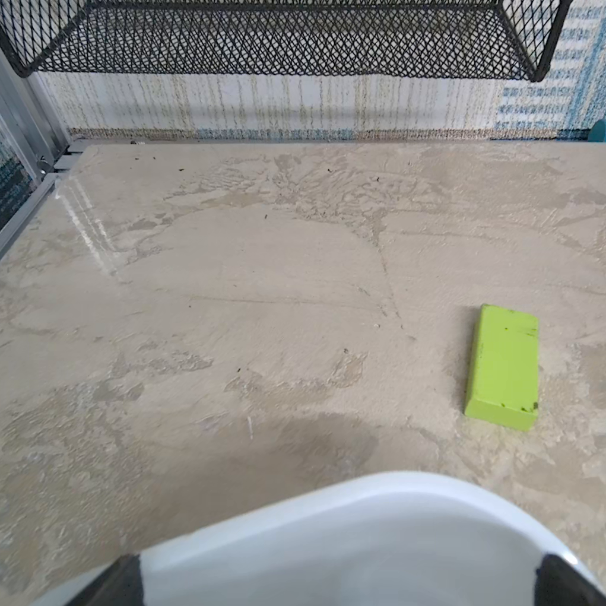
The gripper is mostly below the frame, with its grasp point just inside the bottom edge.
gripper advance to level with the green cube at <504, 354> ... 107 millimetres
the green cube at <504, 354> left/right of gripper ... Right
